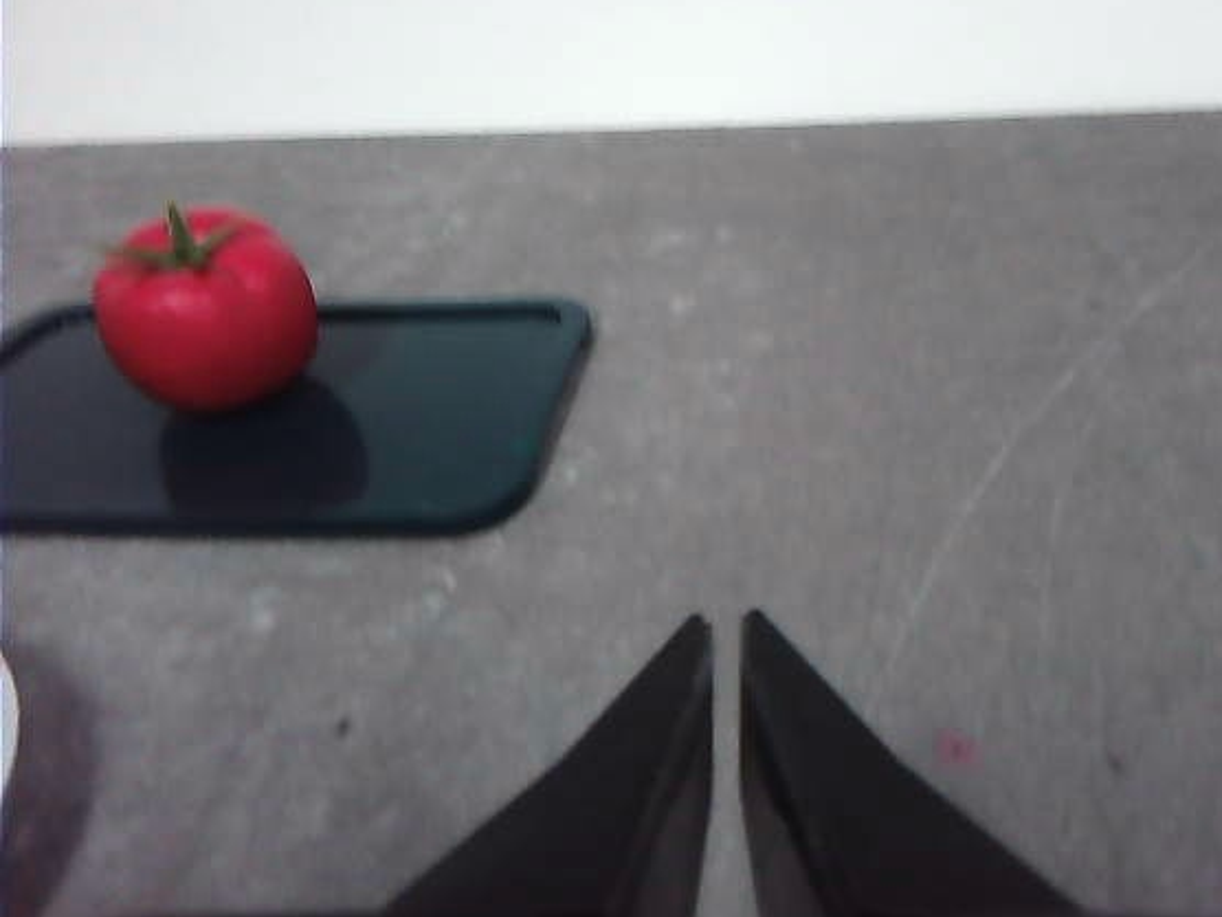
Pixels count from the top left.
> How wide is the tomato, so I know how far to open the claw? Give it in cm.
7.2
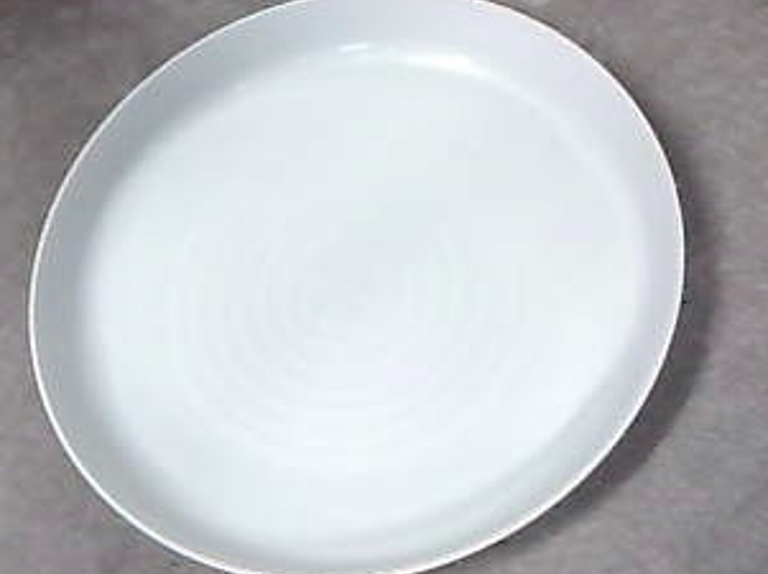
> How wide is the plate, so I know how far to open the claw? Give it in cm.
18.5
